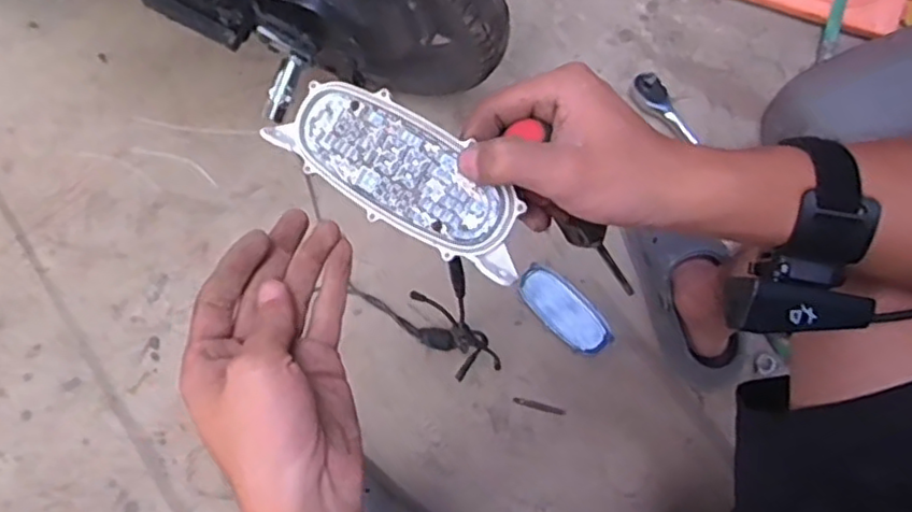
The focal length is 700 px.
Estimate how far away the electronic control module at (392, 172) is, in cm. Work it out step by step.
Edges: (263, 128), (515, 281)
Physical size ≈ 14.9 cm
Size in the image = √((515 − 263)² + (281 − 128)²) = 295 px
Distance from the camera = focal length × physical size ÷ size in the image = 700 × 14.9 ÷ 295 = 35.4 cm
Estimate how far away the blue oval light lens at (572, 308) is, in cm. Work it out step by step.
Edges: (524, 272), (605, 347)
Physical size ≈ 13.3 cm
Size in the image = √((605 − 524)² + (347 − 272)²) = 110 px
Distance from the camera = focal length × physical size ÷ size in the image = 700 × 13.3 ÷ 110 = 84.6 cm
